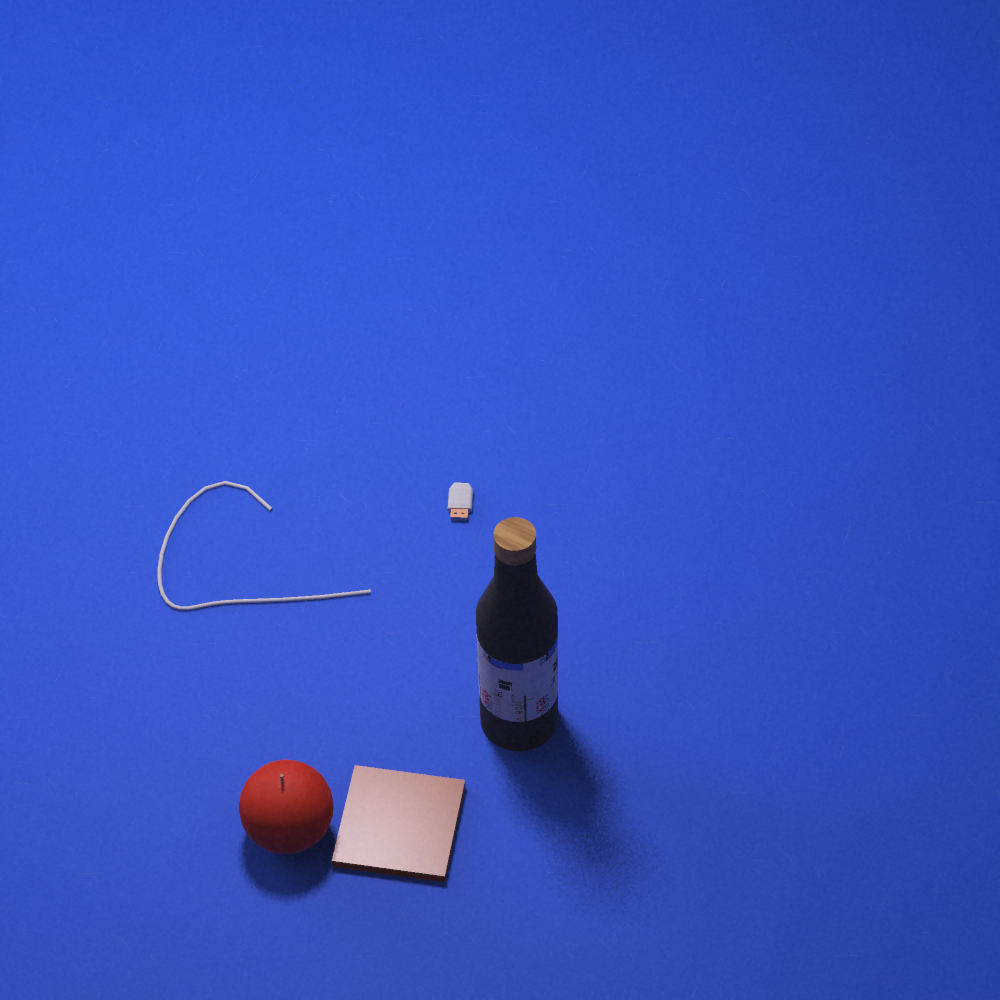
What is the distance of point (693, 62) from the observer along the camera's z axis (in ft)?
8.441

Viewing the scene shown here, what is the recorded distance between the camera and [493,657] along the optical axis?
200.8cm

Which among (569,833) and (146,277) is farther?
(146,277)

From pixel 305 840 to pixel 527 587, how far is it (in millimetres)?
252

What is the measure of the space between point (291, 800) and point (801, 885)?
1.244 ft

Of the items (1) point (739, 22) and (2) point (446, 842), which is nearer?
(2) point (446, 842)

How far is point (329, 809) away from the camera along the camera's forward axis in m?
2.018

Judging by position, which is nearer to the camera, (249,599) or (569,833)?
(569,833)

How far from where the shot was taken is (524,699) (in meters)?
2.041

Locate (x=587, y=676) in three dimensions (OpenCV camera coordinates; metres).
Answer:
(0.068, 0.137, 2.137)

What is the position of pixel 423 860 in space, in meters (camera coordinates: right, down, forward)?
(-0.056, 0.266, 2.026)

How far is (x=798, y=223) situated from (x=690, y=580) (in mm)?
412

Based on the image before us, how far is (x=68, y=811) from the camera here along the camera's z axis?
2.068m

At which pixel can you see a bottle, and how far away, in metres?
(517, 644), 1.986 metres

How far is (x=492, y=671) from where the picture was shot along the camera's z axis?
79.65 inches

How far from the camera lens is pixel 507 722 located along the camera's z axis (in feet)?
6.779

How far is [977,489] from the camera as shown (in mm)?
2246

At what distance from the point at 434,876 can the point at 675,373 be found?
533 mm

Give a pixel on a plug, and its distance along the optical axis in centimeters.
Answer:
[460,501], 223.9 centimeters
